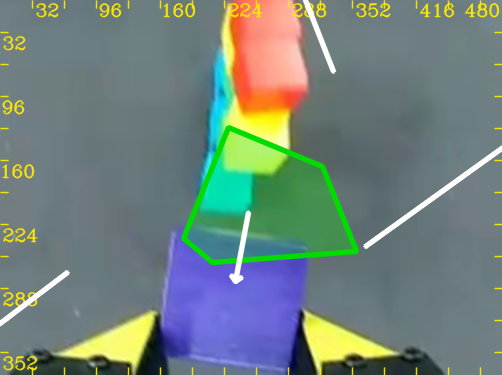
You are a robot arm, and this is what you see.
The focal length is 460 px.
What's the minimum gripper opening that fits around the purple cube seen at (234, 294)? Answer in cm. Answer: 2.8 cm
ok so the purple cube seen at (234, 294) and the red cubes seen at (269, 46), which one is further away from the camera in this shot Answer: the red cubes
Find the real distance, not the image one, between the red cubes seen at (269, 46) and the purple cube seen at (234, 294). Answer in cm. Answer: 15.8 cm
